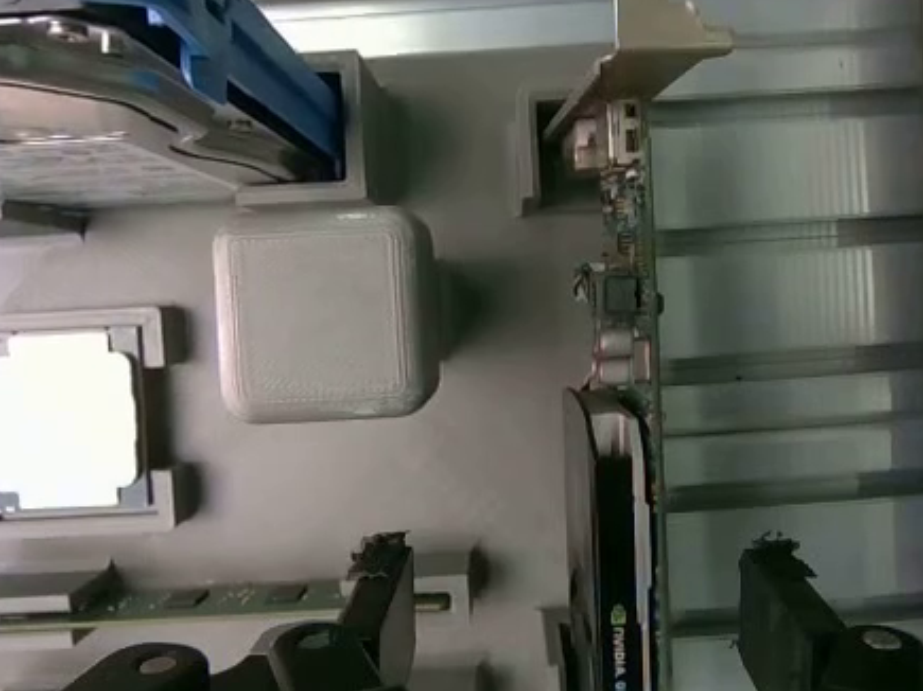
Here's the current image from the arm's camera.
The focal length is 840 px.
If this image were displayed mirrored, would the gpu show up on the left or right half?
left
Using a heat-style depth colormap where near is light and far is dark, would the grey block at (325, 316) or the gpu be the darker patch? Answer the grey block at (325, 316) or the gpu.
the gpu
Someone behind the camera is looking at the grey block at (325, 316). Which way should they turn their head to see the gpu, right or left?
right
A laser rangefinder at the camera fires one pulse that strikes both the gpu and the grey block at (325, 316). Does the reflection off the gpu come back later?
yes
